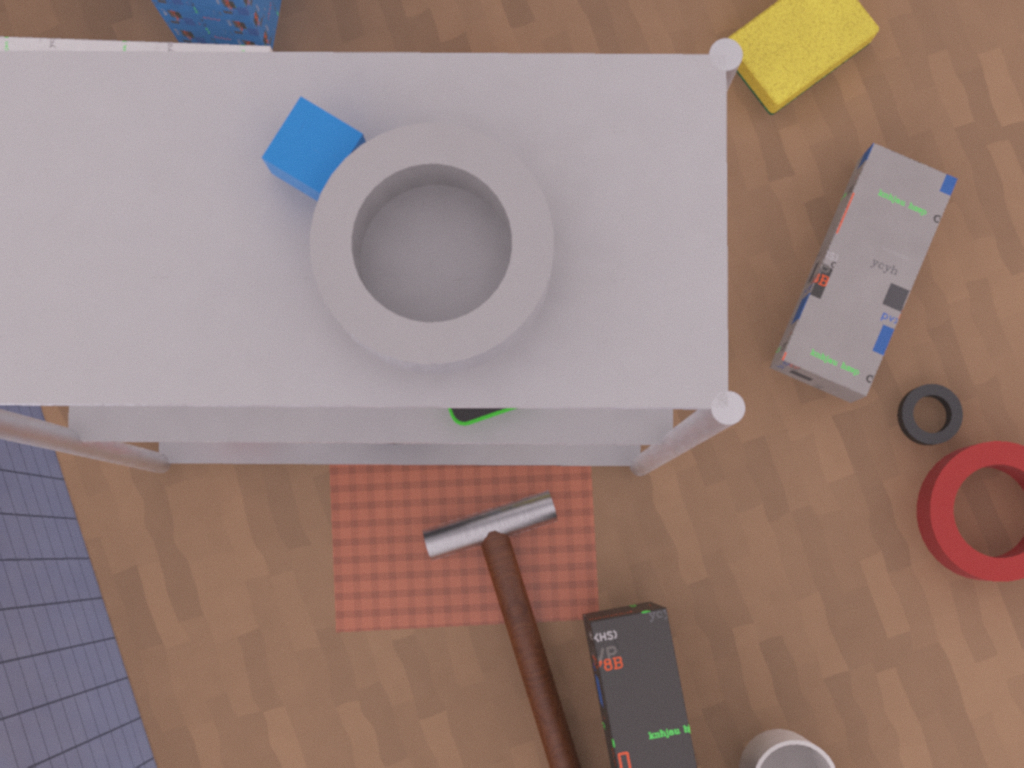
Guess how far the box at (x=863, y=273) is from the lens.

4.6 feet

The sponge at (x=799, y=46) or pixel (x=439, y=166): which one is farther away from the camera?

The sponge at (x=799, y=46)

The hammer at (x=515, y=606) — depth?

4.6 feet

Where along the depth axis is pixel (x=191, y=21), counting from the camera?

4.6 feet

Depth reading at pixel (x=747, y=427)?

4.7 feet

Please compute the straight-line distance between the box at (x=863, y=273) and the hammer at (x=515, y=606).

1.3 feet

